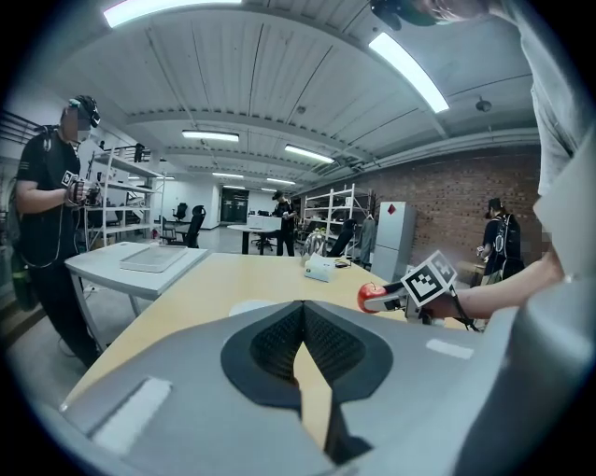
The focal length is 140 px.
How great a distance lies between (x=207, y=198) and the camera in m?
4.721

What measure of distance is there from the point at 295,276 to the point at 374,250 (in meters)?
2.699

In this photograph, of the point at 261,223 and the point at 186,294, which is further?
the point at 261,223

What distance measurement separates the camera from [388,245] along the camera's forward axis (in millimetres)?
2308

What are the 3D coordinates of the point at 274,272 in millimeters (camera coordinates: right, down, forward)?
(-124, 178, 718)

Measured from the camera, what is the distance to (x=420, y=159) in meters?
2.007

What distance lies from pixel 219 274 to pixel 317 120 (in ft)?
9.351

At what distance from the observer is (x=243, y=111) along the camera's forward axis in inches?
73.60

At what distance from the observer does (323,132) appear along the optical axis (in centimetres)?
242.4

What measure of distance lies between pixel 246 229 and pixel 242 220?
9.528ft

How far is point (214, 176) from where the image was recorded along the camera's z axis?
466.5 centimetres

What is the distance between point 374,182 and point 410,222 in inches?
60.91

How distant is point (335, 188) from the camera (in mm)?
4651

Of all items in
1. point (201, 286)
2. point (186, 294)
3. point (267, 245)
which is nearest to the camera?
point (186, 294)

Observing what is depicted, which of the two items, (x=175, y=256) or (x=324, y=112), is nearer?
(x=175, y=256)

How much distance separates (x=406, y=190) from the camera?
2395 mm

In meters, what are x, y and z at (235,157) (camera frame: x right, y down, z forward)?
(-1.855, -2.393, 3.637)

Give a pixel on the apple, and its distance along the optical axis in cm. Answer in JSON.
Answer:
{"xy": [368, 296], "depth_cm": 31.9}
